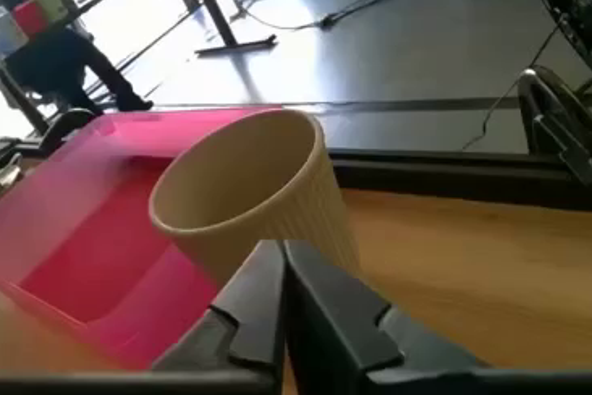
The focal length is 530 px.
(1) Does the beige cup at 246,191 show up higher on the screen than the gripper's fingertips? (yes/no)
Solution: Yes.
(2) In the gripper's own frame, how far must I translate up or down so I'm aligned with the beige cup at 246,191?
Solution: Down by 0.050 m.
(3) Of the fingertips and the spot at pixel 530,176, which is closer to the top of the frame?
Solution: The spot at pixel 530,176.
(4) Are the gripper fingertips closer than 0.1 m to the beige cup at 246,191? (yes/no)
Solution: No.
